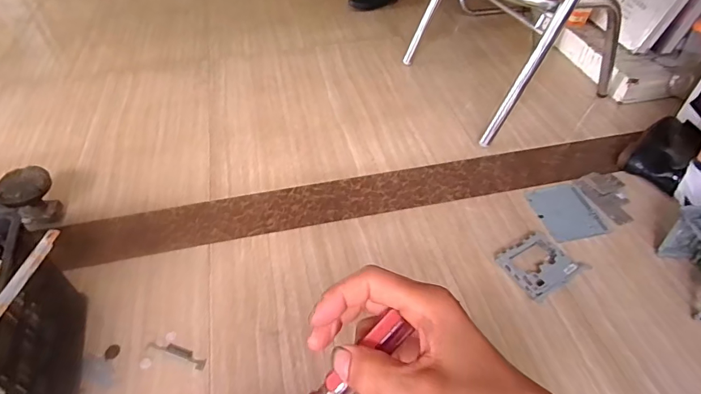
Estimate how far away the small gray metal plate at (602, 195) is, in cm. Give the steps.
Edge pixels: (584, 175), (633, 219)
Physical span ≈ 16.5 cm
Apparent span = sqrt((633 - 584)^2 + (219 - 175)^2) = 66 px
Focal length ≈ 430 px
Distance = focal length * physical span / apparent span = 430 * 16.5 / 66 = 107.5 cm
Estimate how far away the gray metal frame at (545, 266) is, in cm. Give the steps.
Edge pixels: (518, 241), (562, 285)
Physical span ≈ 14.1 cm
Apparent span = sqrt((562 - 518)^2 + (285 - 241)^2) = 62 px
Distance = focal length * physical span / apparent span = 430 * 14.1 / 62 = 97.8 cm
